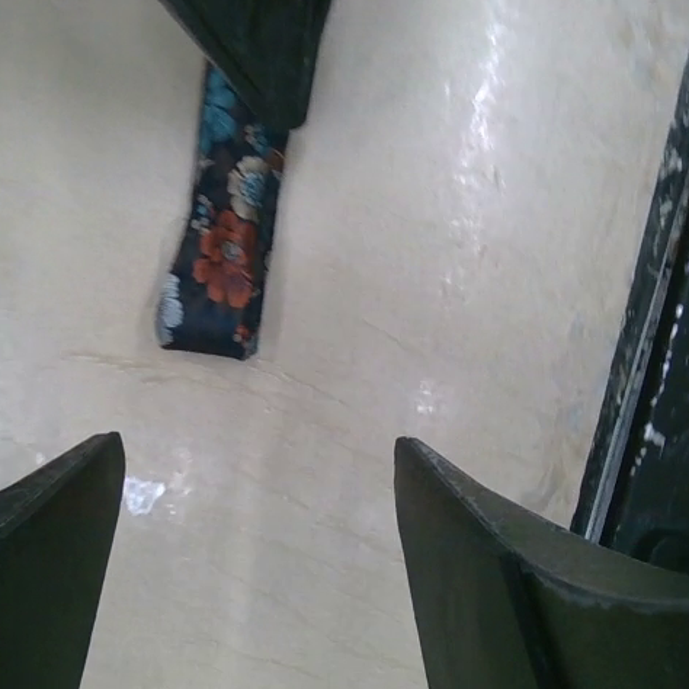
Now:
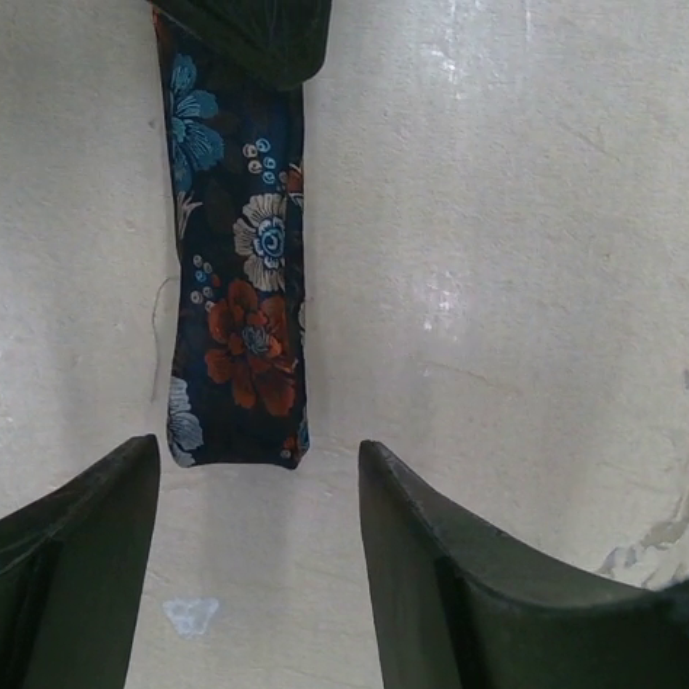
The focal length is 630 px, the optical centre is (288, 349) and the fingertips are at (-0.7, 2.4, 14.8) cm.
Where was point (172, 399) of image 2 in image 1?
[165, 287]
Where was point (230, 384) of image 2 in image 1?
[207, 283]
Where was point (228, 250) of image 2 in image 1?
[223, 191]
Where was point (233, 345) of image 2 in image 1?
[214, 255]
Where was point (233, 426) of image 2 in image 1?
[204, 314]
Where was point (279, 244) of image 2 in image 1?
[259, 192]
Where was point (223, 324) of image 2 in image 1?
[210, 242]
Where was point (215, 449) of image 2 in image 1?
[189, 334]
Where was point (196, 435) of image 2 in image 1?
[177, 316]
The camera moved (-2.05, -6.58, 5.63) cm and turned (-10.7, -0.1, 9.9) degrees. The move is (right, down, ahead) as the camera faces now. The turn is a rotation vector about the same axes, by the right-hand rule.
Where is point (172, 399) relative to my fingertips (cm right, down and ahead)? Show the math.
In image 1: (165, 287)
Lens distortion: small
Corrected for the turn = (165, 287) rotated by (10.7, 0.1, -9.9) degrees = (143, 188)
Disparity in y = 188 - 399 = -211 px
Pixels from centre = 188 - 349 = -161 px
Depth = (focal length * move down - pixels from centre * move ahead) / disparity = (630 * (-6.58) - (-161) * 5.63) / (-211) = (-4145.4 - (-906.43)) / (-211) = -3238.97 / (-211) = 15.4 cm
Right of the camera = (x - centre x) * depth / focal length = (172 - 288) * 15.4 / 630 = -2.8 cm
Down from the camera = (y - centre y) * depth / focal length = (399 - 349) * 15.4 / 630 = 1.2 cm
Offset = (right, down, depth) - fingertips = (-2.8, 1.2, 15.4) - (-0.7, 2.4, 14.8) = (-2.1, -1.2, 0.6) cm
Between the fingers? maybe
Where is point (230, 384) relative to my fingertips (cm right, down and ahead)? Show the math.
In image 1: (207, 283)
Lens distortion: small
Corrected for the turn = (207, 283) rotated by (10.7, 0.1, -9.9) degrees = (184, 177)
Disparity in y = 177 - 384 = -207 px
Pixels from centre = 177 - 349 = -172 px
Depth = (focal length * move down - pixels from centre * move ahead) / disparity = (630 * (-6.58) - (-172) * 5.63) / (-207) = (-4145.4 - (-968.36)) / (-207) = -3177.04 / (-207) = 15.3 cm
Right of the camera = (x - centre x) * depth / focal length = (230 - 288) * 15.3 / 630 = -1.4 cm
Down from the camera = (y - centre y) * depth / focal length = (384 - 349) * 15.3 / 630 = 0.8 cm
Offset = (right, down, depth) - fingertips = (-1.4, 0.8, 15.3) - (-0.7, 2.4, 14.8) = (-0.7, -1.6, 0.5) cm
Between the fingers? no
